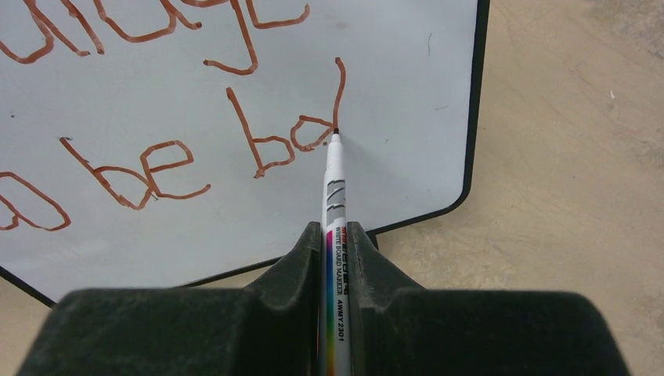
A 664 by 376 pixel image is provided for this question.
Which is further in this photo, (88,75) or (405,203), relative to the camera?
(405,203)

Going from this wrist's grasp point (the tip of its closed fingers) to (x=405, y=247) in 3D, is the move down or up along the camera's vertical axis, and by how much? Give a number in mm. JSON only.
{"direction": "down", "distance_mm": 28}

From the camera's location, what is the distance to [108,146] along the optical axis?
16.2 centimetres

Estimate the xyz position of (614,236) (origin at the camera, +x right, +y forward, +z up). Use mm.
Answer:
(233, 284, -36)

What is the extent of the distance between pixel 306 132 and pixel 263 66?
39mm

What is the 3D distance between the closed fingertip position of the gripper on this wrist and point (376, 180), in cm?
6.1

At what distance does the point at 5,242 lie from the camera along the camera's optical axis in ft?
0.635

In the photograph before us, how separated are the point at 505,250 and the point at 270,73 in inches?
9.20

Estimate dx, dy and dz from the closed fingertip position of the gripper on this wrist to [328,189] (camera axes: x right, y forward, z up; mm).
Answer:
(-3, 1, 17)

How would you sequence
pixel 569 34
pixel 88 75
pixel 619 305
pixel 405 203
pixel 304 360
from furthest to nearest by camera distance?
pixel 569 34 → pixel 619 305 → pixel 405 203 → pixel 88 75 → pixel 304 360

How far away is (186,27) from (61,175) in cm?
10.4

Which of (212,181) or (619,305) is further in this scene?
(619,305)

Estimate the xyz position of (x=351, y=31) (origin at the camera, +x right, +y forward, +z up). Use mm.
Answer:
(5, 144, 69)

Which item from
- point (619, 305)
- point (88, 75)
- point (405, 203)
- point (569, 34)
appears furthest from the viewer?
point (569, 34)

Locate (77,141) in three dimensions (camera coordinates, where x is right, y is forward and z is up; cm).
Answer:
(-12.3, 15.8, 2.5)

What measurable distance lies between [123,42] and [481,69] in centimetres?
15.8

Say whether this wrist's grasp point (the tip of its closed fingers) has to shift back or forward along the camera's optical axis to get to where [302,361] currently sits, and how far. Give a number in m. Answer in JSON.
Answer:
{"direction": "back", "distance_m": 0.086}

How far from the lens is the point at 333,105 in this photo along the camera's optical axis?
6.50 inches

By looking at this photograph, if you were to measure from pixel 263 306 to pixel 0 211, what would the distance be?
0.221 meters

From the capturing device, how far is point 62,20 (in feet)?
0.414

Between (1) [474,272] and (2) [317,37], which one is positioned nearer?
(2) [317,37]

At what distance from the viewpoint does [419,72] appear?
0.161 metres

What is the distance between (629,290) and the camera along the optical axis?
27.5 centimetres

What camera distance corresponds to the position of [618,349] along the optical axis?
0.102 feet

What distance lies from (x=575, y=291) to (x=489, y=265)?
0.238 ft

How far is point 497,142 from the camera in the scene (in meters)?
0.297

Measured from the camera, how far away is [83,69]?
0.138 meters
